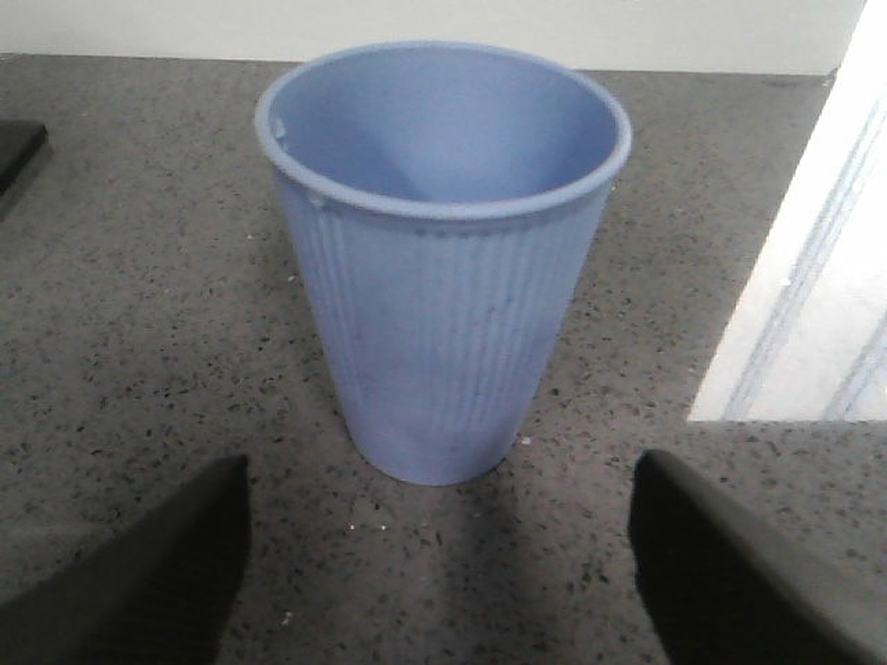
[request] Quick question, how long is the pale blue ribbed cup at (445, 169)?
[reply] 0.102 m
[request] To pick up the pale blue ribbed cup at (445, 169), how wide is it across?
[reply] 0.069 m
